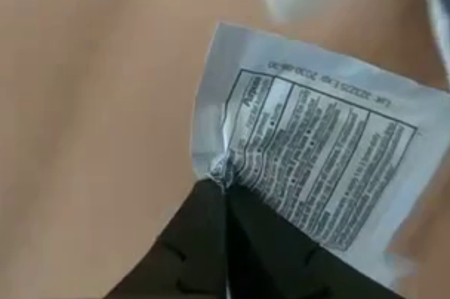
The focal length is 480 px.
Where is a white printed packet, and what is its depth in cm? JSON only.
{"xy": [320, 130], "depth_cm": 10.6}
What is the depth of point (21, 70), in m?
0.126
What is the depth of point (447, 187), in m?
0.123
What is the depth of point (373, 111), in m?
0.106
